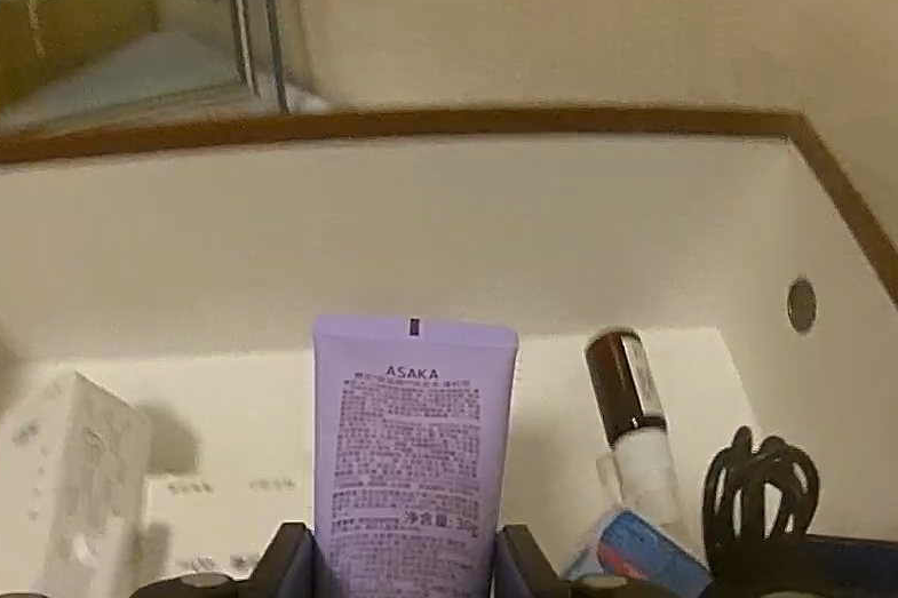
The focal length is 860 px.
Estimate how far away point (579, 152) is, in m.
0.282
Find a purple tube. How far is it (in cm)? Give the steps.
Location: (408, 391)
Endpoints: (318, 545), (491, 546)
Span in the image = sqrt((491 - 318)^2 + (546 - 545)^2) = 173 px
Physical span ≈ 3.1 cm
Depth = focal length * physical span / span in the image = 860 * 3.1 / 173 = 15.4 cm
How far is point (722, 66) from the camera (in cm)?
31.2
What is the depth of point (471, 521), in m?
0.151
